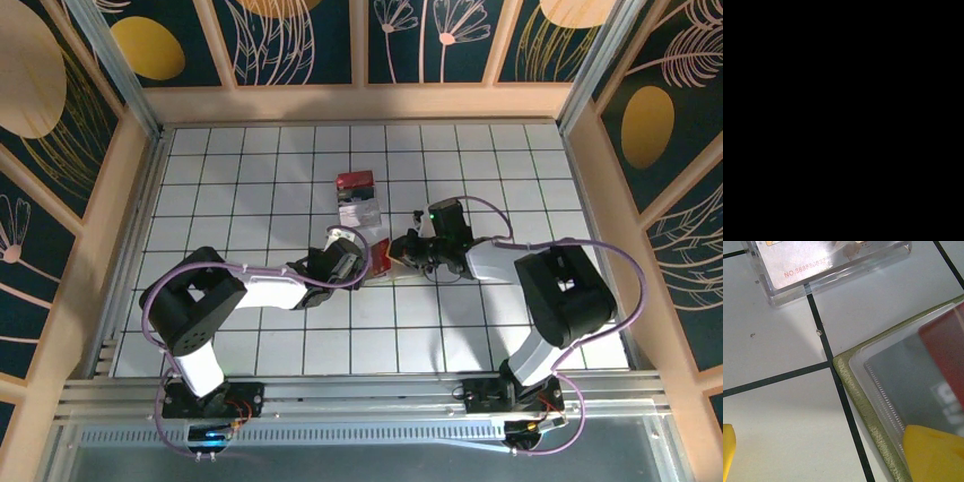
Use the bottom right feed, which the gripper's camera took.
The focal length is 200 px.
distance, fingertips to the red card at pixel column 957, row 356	3.3 inches
